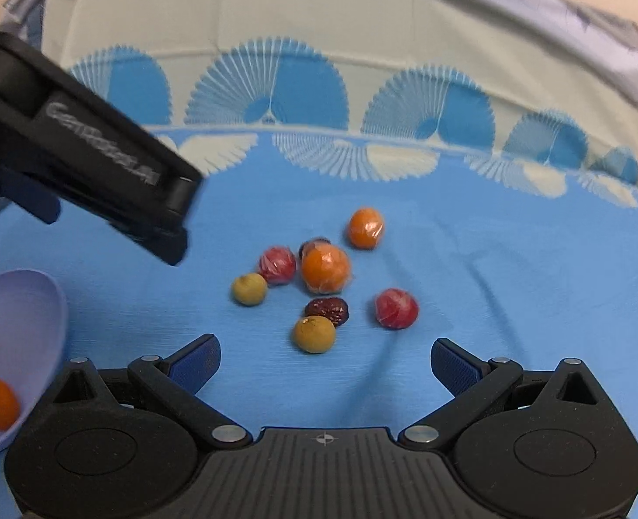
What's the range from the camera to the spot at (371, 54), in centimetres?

approx. 47.2 centimetres

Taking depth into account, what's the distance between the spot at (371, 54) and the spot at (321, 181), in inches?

approx. 10.5 inches

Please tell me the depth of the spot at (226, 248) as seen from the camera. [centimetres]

approx. 30.2 centimetres

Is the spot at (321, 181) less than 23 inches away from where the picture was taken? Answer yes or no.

yes

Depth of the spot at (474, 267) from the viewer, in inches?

approx. 11.5 inches

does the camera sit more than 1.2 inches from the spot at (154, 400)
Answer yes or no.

yes

